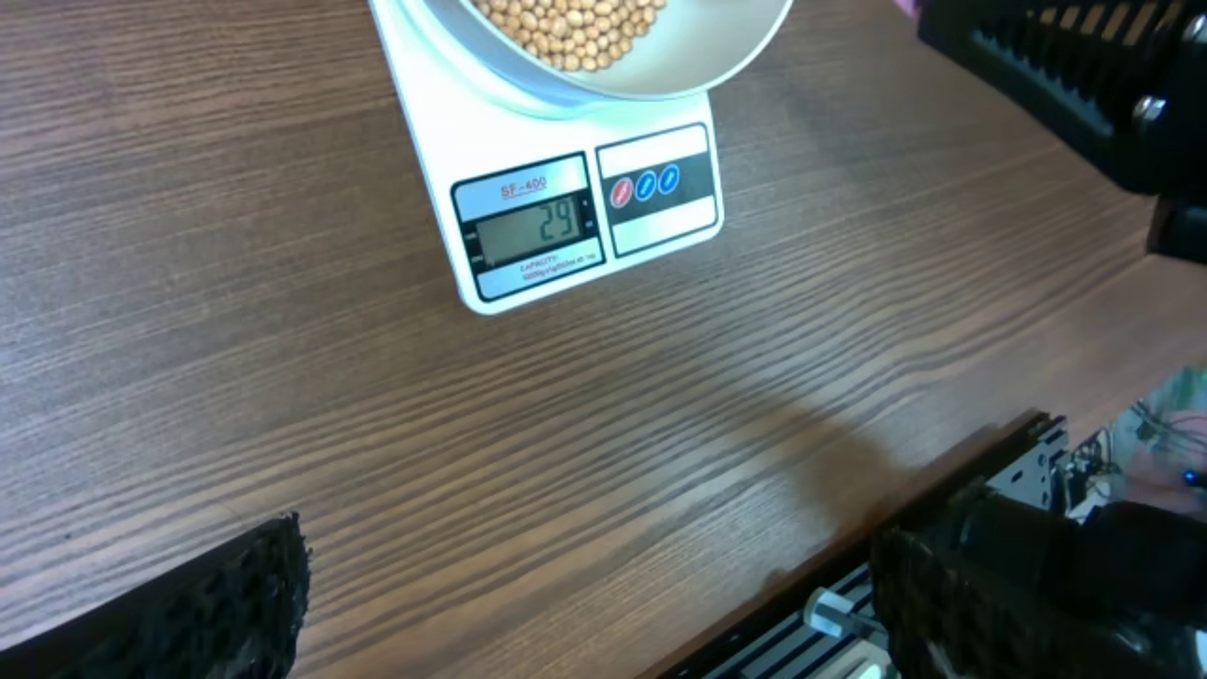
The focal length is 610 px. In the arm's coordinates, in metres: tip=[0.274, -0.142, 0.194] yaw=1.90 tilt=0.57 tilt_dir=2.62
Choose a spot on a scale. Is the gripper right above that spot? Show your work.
Scale: pixel (576, 185)
Spot straight below the gripper: (405, 373)
Offset right in the picture ≈ 0.077 m
Offset up in the picture ≈ 0.088 m
Picture right, in the arm's axes = (cos(yaw), sin(yaw)) = (cos(1.90), sin(1.90)) = (-0.323, 0.946)
Picture up, in the arm's axes = (-sin(yaw), cos(yaw)) = (-0.946, -0.323)
Move = offset right * picture right + offset up * picture up = 0.077 * (-0.323, 0.946) + 0.088 * (-0.946, -0.323) = (-0.108, 0.044) m
Goal = tip + move = (0.274, -0.142) + (-0.108, 0.044) = (0.166, -0.098) m
Distance to move = sqrt((-0.108)^2 + 0.044^2) = 0.117 m
Lined up (within 0.02 m)? 0.117 >= 0.02, so no
